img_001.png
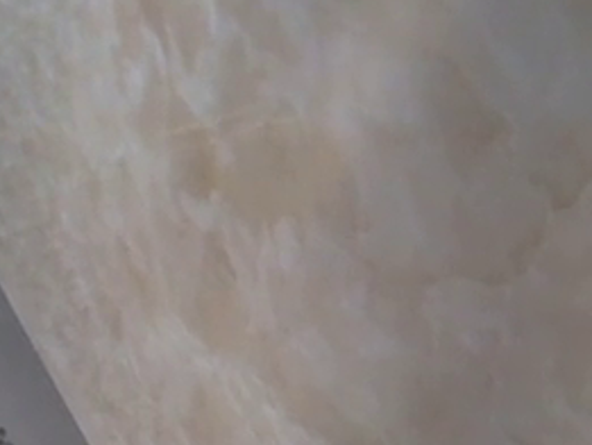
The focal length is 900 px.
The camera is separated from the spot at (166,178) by 14.5 inches.
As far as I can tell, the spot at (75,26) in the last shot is 15.4 inches from the camera.
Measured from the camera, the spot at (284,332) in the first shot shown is 12.9 inches away.
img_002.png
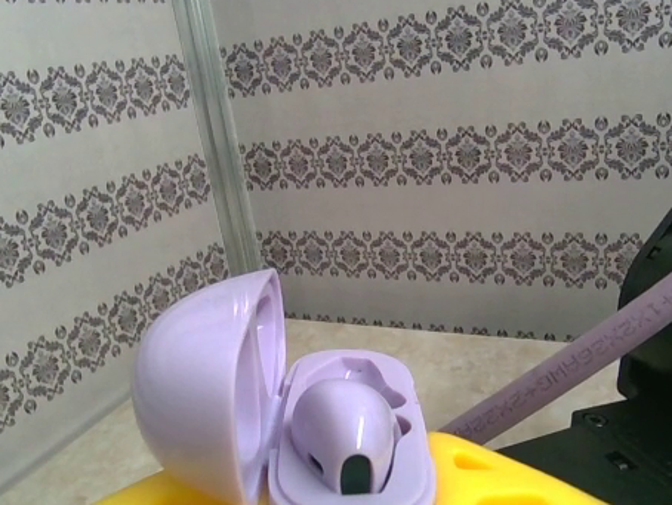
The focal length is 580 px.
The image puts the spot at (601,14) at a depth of 23.0 inches.
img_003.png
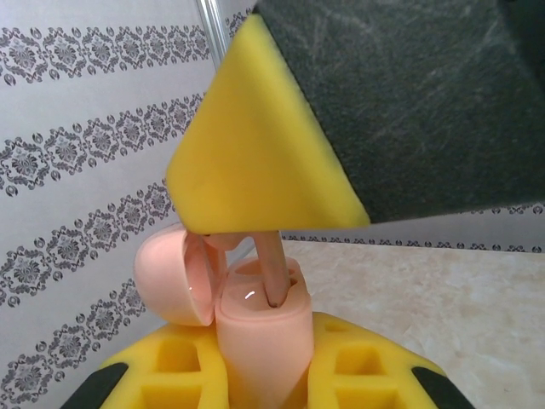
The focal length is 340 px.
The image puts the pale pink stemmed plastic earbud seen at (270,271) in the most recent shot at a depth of 2.8 inches.
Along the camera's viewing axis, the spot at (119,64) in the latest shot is 22.4 inches out.
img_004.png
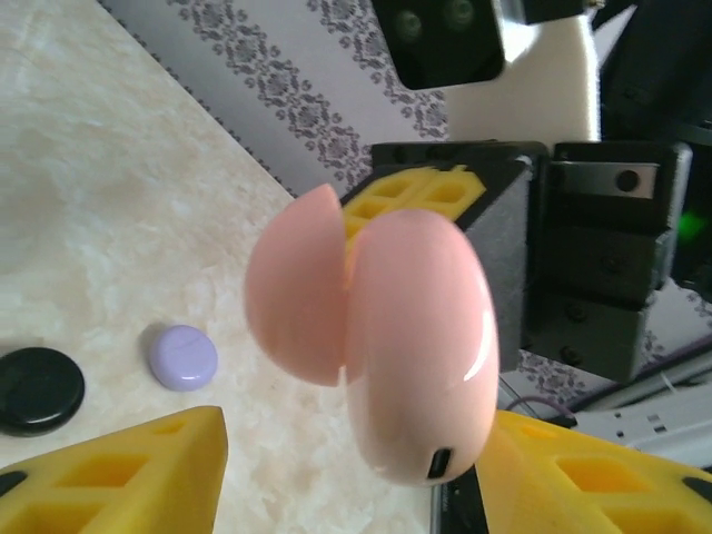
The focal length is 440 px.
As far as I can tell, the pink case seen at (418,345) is 2.6 inches from the camera.
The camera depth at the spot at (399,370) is 2.6 inches.
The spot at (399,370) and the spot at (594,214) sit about 3.7 inches from each other.
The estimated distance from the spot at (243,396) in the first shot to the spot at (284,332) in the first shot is 2.5 inches.
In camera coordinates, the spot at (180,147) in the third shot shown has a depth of 2.5 inches.
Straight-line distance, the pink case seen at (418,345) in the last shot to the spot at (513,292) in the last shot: 2.4 inches.
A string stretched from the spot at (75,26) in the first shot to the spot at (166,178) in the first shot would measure 3.1 inches.
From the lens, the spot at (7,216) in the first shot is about 23.1 inches away.
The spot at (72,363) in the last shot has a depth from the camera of 10.0 inches.
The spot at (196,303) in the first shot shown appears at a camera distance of 15.2 inches.
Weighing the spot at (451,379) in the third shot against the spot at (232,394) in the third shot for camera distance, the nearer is the spot at (232,394) in the third shot.
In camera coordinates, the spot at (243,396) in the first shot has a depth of 14.9 inches.
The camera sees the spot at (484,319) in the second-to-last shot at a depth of 17.3 inches.
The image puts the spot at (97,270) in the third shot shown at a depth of 21.0 inches.
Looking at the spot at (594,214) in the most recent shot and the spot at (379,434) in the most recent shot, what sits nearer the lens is the spot at (379,434) in the most recent shot.
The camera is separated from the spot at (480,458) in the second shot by 3.1 inches.
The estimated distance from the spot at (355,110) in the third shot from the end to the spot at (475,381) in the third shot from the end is 14.4 inches.
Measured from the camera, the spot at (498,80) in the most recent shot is 5.7 inches away.
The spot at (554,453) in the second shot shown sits 6.4 inches from the camera.
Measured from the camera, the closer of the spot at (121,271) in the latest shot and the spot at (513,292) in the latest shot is the spot at (513,292) in the latest shot.
